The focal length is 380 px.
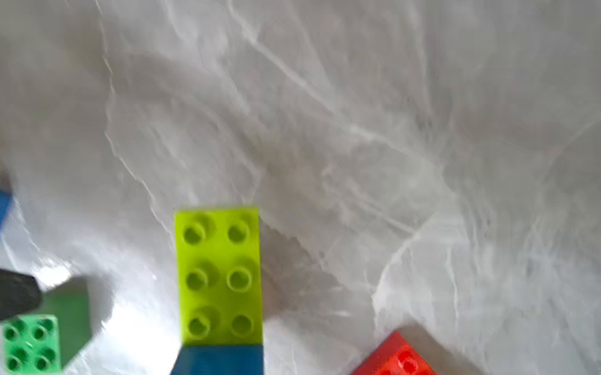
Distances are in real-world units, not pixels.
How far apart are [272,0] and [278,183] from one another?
10.1 centimetres

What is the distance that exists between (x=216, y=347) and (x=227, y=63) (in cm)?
15.6

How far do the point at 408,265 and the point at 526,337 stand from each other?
0.280ft

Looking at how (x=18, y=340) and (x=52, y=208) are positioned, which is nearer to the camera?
(x=18, y=340)

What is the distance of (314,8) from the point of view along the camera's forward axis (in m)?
0.232

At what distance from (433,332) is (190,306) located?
173 millimetres

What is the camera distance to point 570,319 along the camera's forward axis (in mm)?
260

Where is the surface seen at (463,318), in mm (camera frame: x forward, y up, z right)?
(252, -77, 99)

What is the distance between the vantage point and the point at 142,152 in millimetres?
223

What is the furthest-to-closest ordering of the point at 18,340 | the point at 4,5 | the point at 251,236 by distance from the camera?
the point at 4,5
the point at 18,340
the point at 251,236

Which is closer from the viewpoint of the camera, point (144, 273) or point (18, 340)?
point (18, 340)

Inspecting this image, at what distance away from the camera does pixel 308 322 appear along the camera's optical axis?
0.240m

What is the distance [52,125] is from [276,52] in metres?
0.145

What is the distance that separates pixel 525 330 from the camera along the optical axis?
257 mm

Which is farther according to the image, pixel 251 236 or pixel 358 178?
pixel 358 178

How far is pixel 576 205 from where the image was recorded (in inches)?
10.09

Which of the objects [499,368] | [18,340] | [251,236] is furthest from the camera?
[499,368]

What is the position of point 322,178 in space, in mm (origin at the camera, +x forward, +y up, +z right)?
(237, 5, 11)

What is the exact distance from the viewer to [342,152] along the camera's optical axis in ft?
0.780

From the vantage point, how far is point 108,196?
22.1 cm

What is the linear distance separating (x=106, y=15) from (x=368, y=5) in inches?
6.15

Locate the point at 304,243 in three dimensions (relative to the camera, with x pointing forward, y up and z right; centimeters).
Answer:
(23.8, -3.3, 0.1)

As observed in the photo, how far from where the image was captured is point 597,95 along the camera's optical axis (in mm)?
254
